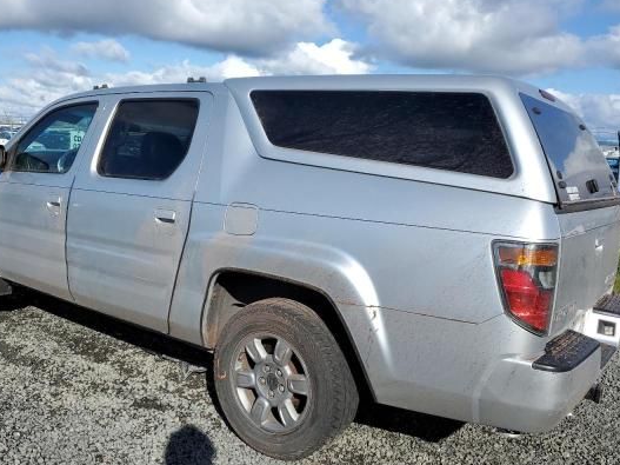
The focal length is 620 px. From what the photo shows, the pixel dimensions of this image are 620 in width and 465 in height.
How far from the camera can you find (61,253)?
408 centimetres

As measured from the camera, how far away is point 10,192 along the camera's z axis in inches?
178

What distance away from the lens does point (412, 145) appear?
2.82m

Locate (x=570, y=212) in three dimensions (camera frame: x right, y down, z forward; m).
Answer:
(1.11, -0.08, 2.71)

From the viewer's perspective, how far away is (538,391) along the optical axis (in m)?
2.52

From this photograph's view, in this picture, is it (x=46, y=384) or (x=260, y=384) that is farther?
(x=46, y=384)

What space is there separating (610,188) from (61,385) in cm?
351

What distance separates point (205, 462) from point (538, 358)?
65.4 inches

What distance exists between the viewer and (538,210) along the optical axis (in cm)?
251

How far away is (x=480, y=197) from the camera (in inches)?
102

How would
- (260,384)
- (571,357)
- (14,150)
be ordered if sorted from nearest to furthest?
(571,357), (260,384), (14,150)

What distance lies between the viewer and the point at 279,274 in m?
2.98

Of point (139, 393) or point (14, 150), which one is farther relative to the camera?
point (14, 150)

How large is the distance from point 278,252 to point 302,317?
34 centimetres

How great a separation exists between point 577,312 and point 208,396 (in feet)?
7.12

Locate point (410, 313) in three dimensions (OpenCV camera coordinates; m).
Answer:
(0.43, 0.35, 2.67)

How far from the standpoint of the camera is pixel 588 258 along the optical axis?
2962 mm

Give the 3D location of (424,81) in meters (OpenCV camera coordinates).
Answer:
(0.52, -0.69, 2.90)

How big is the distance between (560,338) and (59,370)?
309cm

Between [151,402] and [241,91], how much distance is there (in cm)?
190

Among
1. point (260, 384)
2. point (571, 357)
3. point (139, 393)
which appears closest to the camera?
point (571, 357)

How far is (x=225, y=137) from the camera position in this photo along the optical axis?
3350 mm

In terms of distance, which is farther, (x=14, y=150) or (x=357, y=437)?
(x=14, y=150)
